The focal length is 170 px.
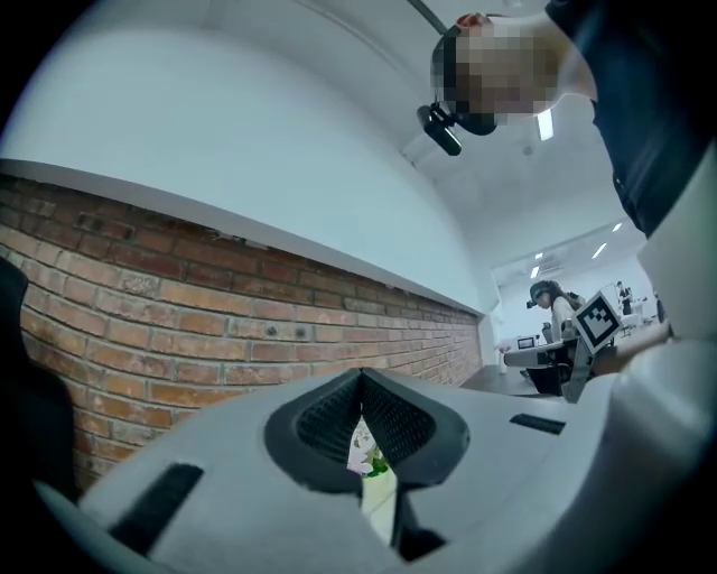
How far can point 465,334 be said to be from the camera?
5.211ft

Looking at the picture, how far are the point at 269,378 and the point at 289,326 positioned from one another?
154 mm

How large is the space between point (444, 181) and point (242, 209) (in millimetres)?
2560

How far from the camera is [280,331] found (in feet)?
1.460

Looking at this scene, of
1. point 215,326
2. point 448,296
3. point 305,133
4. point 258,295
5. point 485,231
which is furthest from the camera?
point 485,231

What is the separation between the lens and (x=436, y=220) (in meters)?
1.400

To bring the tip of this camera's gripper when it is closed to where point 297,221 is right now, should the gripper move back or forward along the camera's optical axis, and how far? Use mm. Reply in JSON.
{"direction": "forward", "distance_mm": 302}

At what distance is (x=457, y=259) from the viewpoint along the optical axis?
5.082 ft

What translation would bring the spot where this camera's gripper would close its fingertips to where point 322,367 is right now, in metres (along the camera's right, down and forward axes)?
(-0.122, 0.207, 0.387)

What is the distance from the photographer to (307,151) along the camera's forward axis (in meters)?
0.507

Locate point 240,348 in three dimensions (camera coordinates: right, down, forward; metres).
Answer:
(-0.297, 0.160, 0.361)

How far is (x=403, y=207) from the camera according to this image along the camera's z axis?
93.8 centimetres

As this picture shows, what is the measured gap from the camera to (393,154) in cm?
120.9

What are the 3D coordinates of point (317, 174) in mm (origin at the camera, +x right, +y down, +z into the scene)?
(-139, -380, 510)

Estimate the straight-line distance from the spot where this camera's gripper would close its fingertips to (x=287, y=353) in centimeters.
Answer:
41.5

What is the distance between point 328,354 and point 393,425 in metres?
0.493

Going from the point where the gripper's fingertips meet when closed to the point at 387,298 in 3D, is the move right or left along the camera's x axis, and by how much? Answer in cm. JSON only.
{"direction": "right", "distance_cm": 13.3}

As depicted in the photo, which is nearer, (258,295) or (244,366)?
(244,366)

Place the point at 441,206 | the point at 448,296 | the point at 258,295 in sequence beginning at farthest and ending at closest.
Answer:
the point at 441,206 → the point at 448,296 → the point at 258,295

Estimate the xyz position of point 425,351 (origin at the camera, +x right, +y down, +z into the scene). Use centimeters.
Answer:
(40.0, 39.8, 93.2)

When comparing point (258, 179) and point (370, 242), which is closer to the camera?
point (258, 179)

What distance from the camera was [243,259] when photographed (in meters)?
0.423

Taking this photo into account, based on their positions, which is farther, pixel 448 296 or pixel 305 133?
pixel 448 296

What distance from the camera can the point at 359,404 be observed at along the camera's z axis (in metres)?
0.098

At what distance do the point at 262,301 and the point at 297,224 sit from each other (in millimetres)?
230

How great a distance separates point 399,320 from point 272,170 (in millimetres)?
806

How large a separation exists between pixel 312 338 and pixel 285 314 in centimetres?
11.2
